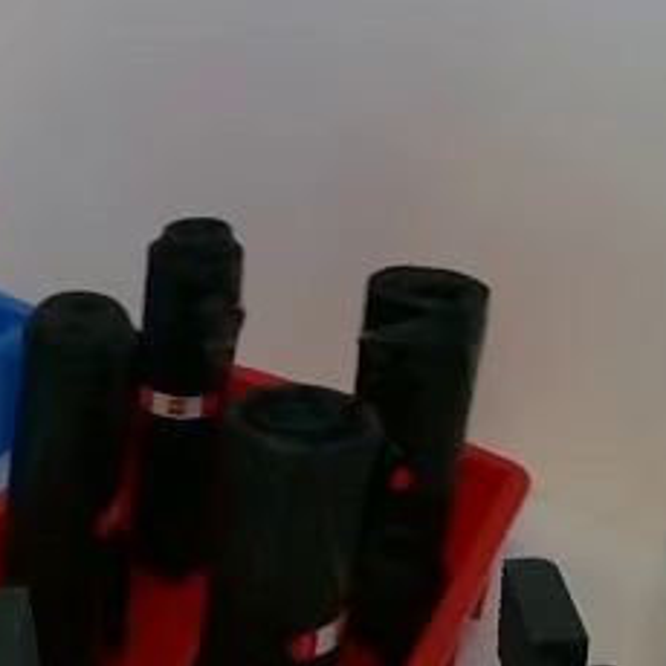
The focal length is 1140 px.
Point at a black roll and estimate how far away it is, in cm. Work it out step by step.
Pixel: (82, 340)
Edges: (11, 501), (115, 507)
Span in the image = sqrt((115 - 11)^2 + (507 - 501)^2) = 104 px
Real span ≈ 3.5 cm
Depth = focal length * real span / span in the image = 1140 * 3.5 / 104 = 38.4 cm
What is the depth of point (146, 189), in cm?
66.5
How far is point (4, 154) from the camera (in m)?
0.706
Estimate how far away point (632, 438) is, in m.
0.572
